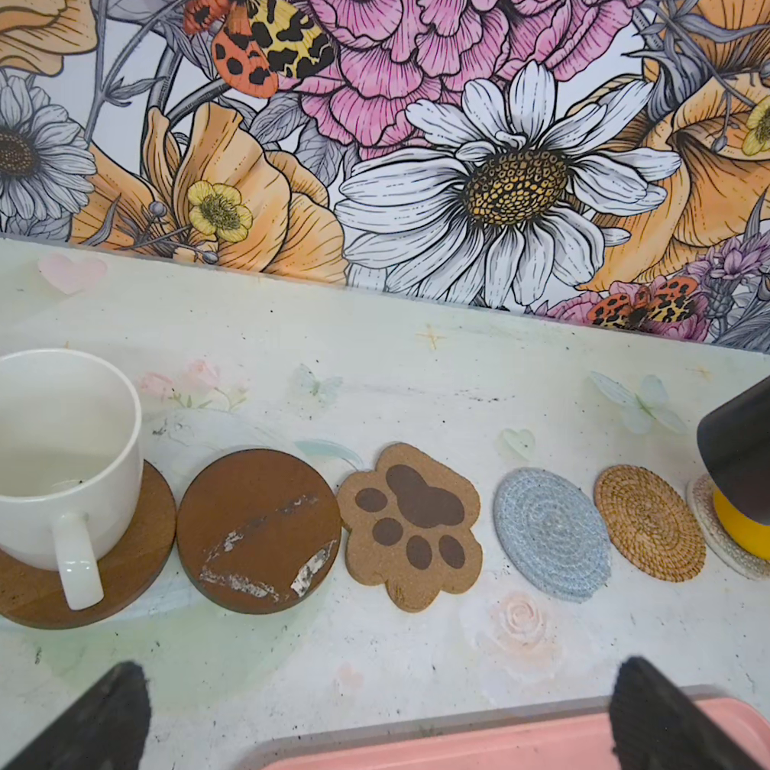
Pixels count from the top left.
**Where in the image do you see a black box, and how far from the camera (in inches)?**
I can't spot any black box.

**Where in the image can you see a brown disc?**
(26,585)

**Where in the image do you see a brown coaster, and how far from the camera (in inches)?**
(257,529), 13 inches

